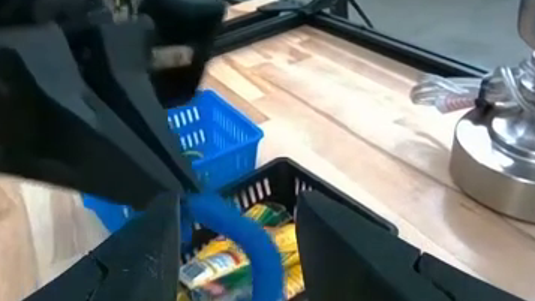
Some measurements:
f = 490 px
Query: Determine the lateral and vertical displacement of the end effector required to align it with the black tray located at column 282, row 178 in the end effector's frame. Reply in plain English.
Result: You'd move 2.0 in to the right and 4.0 in down.
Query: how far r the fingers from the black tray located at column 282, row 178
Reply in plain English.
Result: It's 10.3 in.
